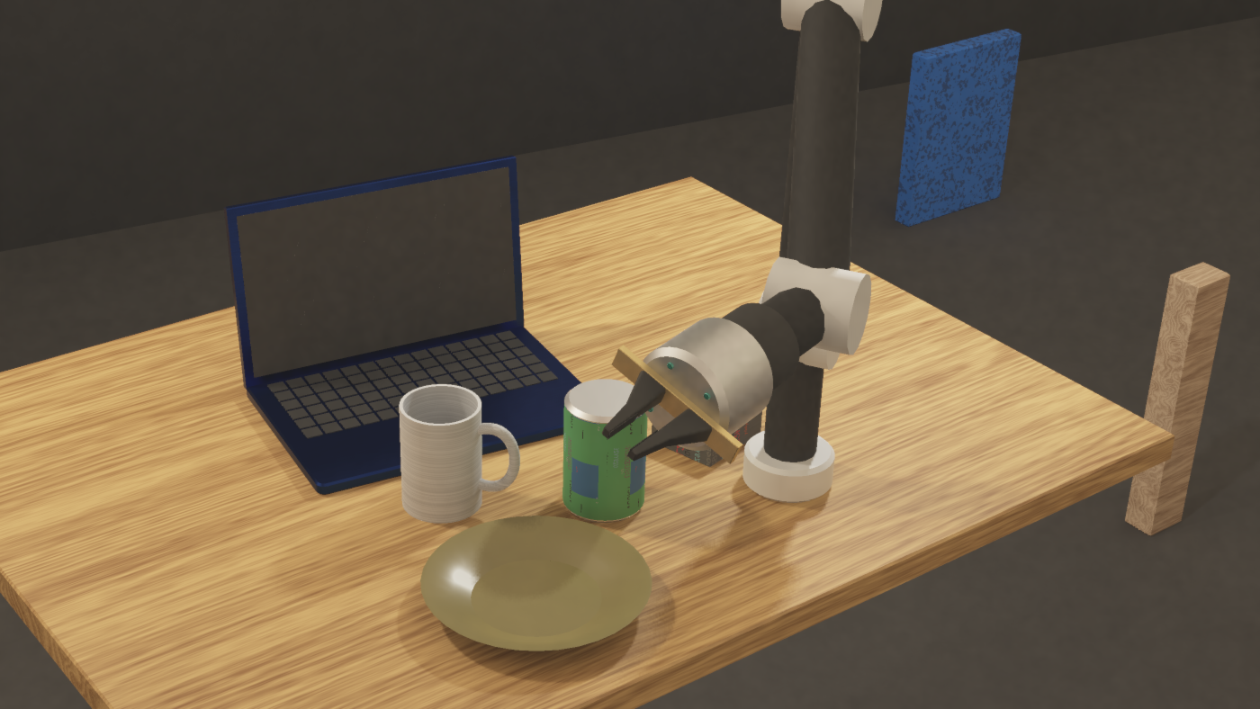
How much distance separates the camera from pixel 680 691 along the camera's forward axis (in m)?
2.821

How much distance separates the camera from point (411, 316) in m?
1.950

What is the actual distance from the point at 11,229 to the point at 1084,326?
7.250 feet

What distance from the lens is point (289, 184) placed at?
168.66 inches

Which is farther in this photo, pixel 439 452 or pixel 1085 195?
pixel 1085 195

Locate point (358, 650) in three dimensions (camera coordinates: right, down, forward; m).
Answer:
(-0.218, 0.237, 1.550)

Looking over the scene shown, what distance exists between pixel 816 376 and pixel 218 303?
2345 millimetres

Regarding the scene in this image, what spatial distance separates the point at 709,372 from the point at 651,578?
1.117 ft

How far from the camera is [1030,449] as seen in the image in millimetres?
1854

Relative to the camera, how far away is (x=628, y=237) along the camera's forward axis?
2.244 m

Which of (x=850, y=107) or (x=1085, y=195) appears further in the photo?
(x=1085, y=195)

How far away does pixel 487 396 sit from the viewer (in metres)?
1.887

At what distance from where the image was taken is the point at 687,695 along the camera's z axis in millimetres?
2814

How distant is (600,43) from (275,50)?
0.801 m

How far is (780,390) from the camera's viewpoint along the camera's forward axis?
1.723 metres

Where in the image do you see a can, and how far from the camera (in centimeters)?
(600, 460), 168.5 centimeters

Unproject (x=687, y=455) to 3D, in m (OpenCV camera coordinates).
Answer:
(0.054, 0.095, 1.820)

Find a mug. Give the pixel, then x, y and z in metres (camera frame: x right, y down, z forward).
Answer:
(446, 453), at (-0.159, 0.086, 1.678)
